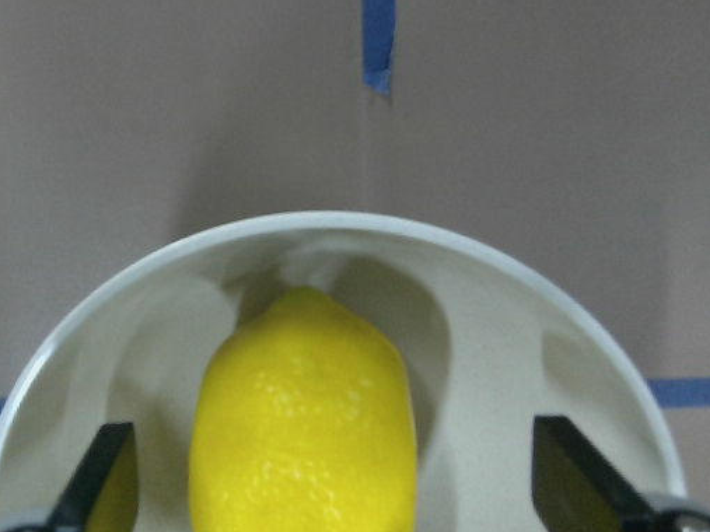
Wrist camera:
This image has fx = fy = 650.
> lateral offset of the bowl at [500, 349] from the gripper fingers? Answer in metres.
right by 0.056
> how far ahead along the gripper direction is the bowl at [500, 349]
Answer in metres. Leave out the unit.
0.043
